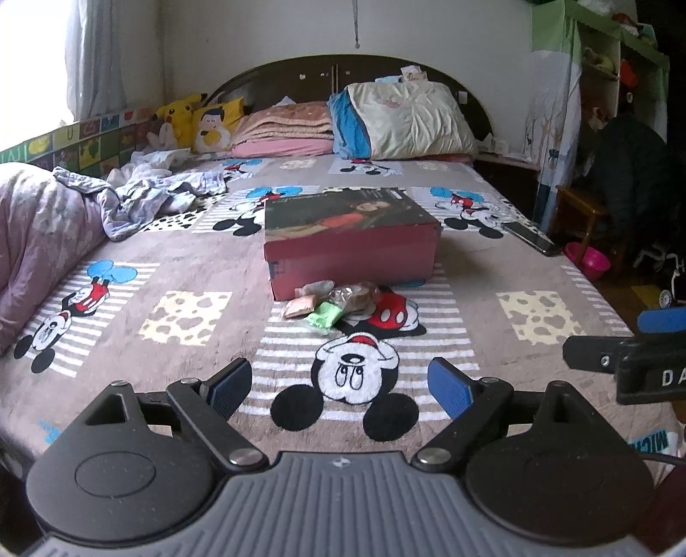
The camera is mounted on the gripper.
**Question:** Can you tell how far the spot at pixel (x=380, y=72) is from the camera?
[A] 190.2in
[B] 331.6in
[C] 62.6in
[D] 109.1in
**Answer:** [C] 62.6in

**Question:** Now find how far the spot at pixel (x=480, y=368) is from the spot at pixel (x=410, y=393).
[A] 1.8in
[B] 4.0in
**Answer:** [B] 4.0in

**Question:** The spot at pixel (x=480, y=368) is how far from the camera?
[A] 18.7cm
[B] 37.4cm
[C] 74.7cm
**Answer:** [B] 37.4cm

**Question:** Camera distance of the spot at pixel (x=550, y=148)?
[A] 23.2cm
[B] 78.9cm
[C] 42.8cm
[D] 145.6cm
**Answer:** [D] 145.6cm

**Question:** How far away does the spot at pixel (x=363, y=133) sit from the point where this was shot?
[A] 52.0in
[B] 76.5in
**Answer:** [A] 52.0in

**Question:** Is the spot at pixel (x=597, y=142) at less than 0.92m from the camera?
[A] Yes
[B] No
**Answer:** [B] No

